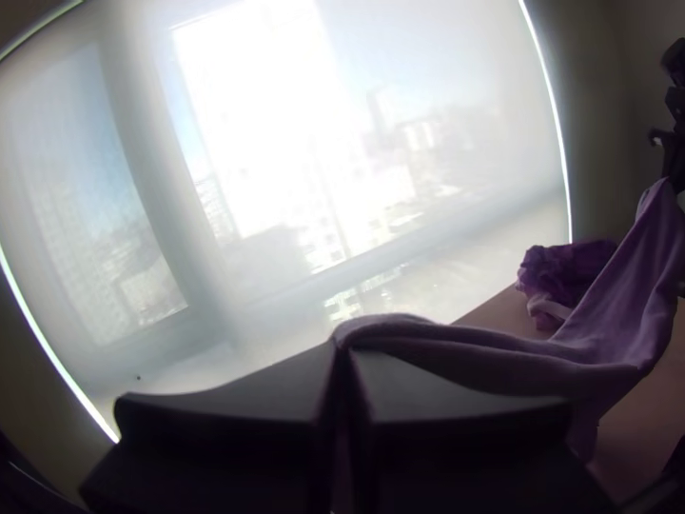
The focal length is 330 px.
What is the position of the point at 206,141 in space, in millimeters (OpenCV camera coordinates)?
(-321, -276, 700)

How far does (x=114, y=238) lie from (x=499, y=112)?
1.210m

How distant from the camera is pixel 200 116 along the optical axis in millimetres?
678

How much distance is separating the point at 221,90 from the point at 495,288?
0.955m

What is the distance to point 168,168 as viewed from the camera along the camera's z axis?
26.81 inches

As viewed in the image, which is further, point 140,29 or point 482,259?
point 482,259

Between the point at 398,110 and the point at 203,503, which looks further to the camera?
the point at 398,110

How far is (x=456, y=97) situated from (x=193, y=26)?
0.771 meters

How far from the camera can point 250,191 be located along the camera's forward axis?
2.521ft

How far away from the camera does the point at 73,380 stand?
27.11 inches

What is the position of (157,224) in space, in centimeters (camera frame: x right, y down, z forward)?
(-44.8, -8.1, 70.4)

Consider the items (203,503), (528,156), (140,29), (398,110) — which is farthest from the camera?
(528,156)

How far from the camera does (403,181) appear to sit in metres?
0.896

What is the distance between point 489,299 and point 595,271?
0.332 m

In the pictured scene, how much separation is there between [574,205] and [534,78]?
1.808ft

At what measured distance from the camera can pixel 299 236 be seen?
837 millimetres

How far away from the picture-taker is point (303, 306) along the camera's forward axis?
0.885m

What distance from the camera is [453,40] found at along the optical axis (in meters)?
0.826

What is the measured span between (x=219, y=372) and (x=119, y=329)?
1.016 feet

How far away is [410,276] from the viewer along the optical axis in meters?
0.971

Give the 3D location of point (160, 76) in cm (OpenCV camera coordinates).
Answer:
(-43.5, -43.5, 61.2)

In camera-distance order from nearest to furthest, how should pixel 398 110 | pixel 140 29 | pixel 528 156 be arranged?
pixel 140 29 → pixel 398 110 → pixel 528 156

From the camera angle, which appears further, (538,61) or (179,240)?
(538,61)
